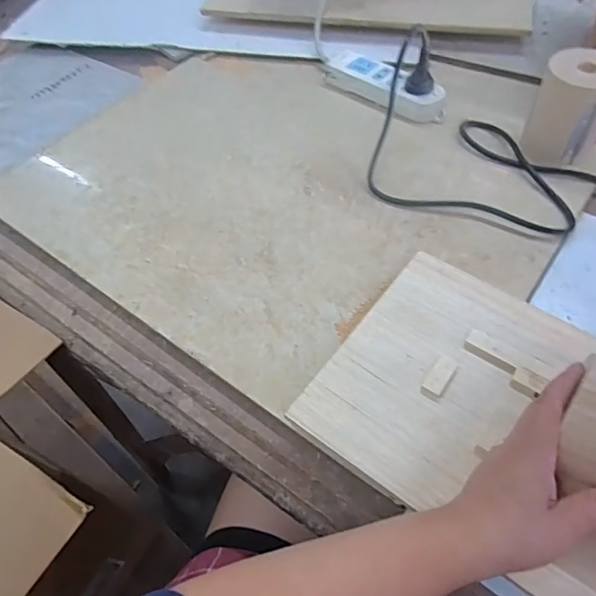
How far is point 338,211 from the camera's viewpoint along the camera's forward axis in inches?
21.52

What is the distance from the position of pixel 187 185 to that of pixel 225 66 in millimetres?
263

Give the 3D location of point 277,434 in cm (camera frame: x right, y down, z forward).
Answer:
(-1.8, 11.9, 41.7)

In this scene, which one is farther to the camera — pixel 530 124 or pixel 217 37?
pixel 217 37

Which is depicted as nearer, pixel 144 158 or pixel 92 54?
pixel 144 158

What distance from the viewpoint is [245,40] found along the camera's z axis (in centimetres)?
74.7

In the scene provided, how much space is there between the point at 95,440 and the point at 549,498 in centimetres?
103.5

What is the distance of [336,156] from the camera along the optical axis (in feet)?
2.007

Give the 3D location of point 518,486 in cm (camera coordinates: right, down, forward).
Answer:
(13.1, 11.2, 28.3)

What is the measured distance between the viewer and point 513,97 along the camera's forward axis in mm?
682

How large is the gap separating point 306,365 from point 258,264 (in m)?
0.129

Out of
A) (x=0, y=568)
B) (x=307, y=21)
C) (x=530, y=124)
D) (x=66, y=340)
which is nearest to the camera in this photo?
(x=0, y=568)

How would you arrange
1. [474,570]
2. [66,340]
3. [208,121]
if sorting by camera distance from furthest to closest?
[208,121] > [66,340] > [474,570]

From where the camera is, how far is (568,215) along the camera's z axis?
519 millimetres

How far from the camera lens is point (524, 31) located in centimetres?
70.0

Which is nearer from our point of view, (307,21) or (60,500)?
(60,500)

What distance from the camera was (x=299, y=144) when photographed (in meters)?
0.627

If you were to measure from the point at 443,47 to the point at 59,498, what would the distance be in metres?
0.751

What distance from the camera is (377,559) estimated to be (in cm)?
27.0

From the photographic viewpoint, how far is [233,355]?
0.444 m

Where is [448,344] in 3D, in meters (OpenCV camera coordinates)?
(0.128, 0.040, 0.409)

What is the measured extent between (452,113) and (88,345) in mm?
535

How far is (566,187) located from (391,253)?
0.747 ft
